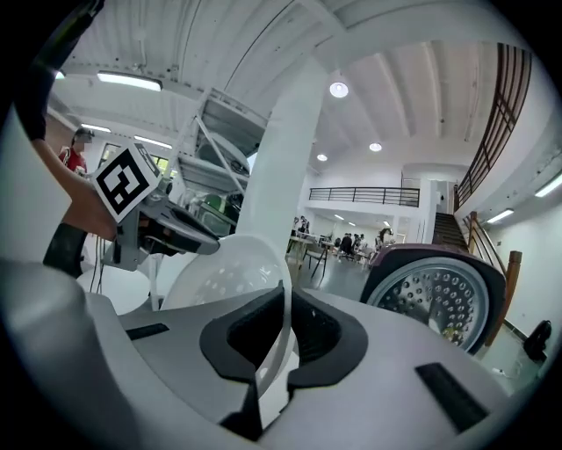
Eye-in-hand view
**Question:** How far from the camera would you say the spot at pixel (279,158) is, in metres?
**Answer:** Approximately 0.656 m

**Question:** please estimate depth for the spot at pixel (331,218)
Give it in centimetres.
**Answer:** Approximately 657.1 cm

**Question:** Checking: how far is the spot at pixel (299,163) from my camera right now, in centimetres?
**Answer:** Approximately 73.4 cm

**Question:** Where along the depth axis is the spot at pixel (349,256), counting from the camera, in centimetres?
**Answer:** Approximately 490.7 cm

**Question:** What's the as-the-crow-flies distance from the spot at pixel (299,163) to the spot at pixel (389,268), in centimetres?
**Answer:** Approximately 71.1 cm

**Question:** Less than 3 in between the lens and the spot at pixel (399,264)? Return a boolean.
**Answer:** False

